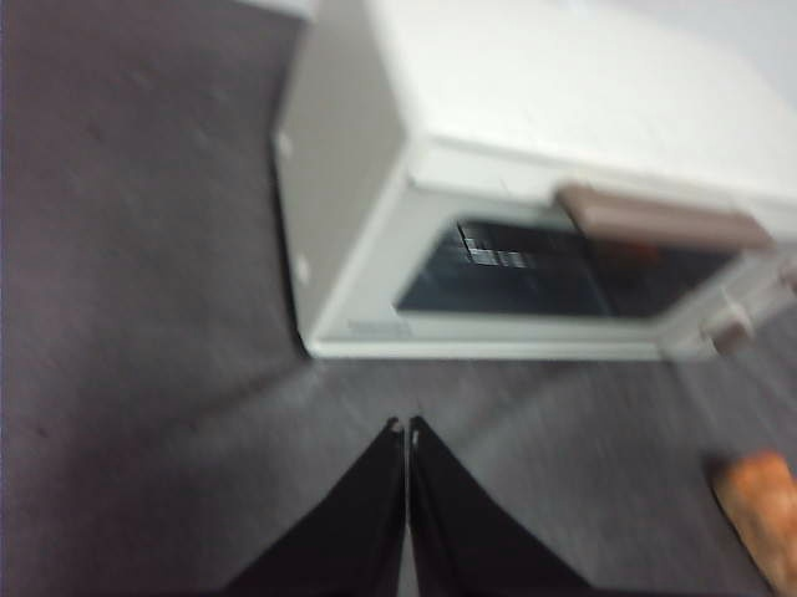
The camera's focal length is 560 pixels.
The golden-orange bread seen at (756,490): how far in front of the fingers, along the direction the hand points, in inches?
Approximately 9.2 inches
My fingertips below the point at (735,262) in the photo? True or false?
True
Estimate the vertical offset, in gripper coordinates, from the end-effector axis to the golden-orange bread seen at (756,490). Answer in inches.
Down: 8.1 inches
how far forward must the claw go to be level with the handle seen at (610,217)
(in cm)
Approximately 14.4 centimeters
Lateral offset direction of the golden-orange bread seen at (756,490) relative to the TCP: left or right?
Right
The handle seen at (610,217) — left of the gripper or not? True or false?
False
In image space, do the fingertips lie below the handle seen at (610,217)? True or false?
True
